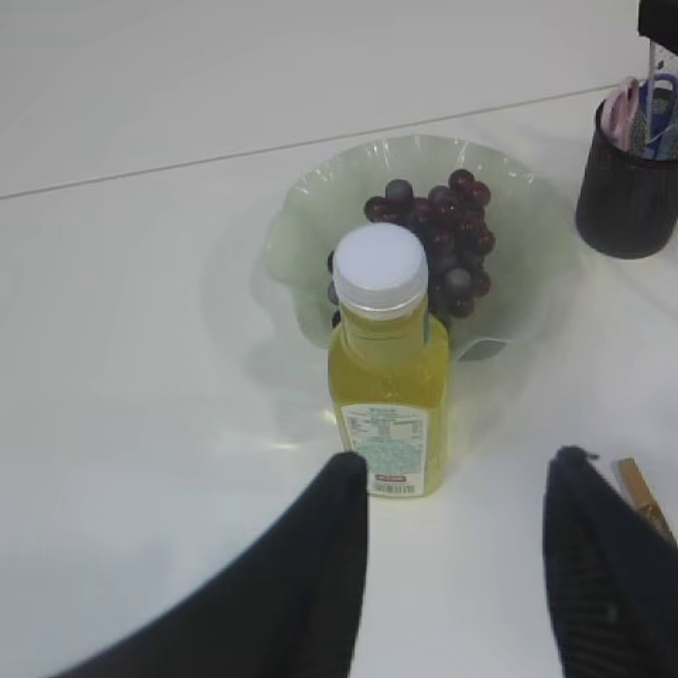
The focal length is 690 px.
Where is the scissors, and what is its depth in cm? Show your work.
Pixel: (620, 106)
Edges: (613, 142), (627, 77)
Size in the image = √((627 − 613)² + (142 − 77)²) = 66 px
Real size ≈ 5.0 cm
Distance from the camera = focal length × real size ÷ size in the image = 690 × 5.0 ÷ 66 = 52.3 cm
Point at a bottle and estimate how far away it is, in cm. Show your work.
Pixel: (389, 359)
Edges: (328, 360), (448, 360)
Size in the image = 448 − 328 = 120 px
Real size ≈ 5.9 cm
Distance from the camera = focal length × real size ÷ size in the image = 690 × 5.9 ÷ 120 = 33.9 cm
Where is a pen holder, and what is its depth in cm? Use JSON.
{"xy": [633, 197], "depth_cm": 50.9}
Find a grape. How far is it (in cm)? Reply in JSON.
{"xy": [461, 177], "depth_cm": 47.6}
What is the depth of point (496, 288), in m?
0.52
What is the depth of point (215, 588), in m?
0.08
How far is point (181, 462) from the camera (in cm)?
45.3
